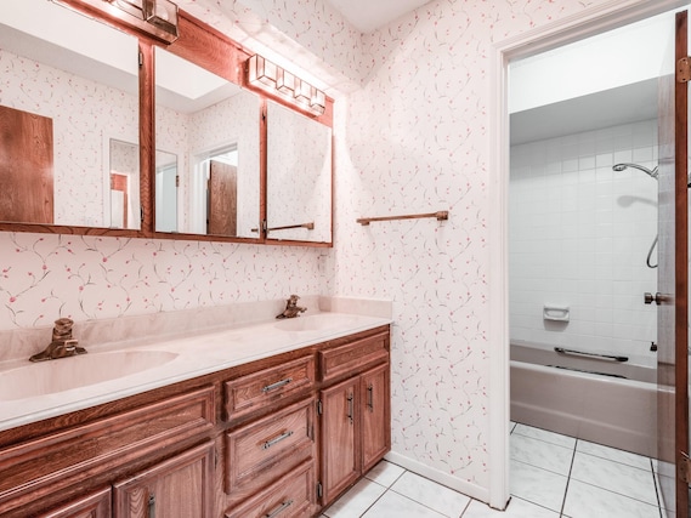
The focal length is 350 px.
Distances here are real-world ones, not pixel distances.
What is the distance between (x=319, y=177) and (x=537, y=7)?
1345 millimetres

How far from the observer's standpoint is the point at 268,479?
1329mm

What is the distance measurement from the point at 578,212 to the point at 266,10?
2853 mm

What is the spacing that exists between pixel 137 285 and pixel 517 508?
2.02 meters

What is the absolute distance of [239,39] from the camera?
170 centimetres

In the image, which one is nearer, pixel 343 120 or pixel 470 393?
pixel 470 393

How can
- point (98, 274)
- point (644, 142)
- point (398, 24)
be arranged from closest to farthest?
point (98, 274) < point (398, 24) < point (644, 142)

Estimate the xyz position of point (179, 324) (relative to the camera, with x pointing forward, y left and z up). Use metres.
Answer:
(1.59, 0.76, -0.30)

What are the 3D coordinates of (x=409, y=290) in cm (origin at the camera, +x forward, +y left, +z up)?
(202, -36, -18)

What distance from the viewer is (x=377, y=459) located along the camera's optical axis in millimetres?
1939

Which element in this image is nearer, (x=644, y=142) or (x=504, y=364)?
(x=504, y=364)

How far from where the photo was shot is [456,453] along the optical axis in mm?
1847

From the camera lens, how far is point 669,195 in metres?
1.60

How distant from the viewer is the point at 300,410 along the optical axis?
1471 mm

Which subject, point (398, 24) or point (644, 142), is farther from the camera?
point (644, 142)

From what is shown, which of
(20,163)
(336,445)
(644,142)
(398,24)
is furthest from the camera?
(644,142)

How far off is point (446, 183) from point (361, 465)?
4.97 ft

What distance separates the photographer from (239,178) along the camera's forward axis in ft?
5.86

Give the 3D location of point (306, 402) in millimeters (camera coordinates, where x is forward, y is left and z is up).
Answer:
(1496, 168, -609)

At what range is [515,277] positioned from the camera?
3.40m

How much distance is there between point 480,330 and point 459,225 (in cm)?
54

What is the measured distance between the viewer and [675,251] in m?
1.48

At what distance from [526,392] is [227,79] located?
8.82ft
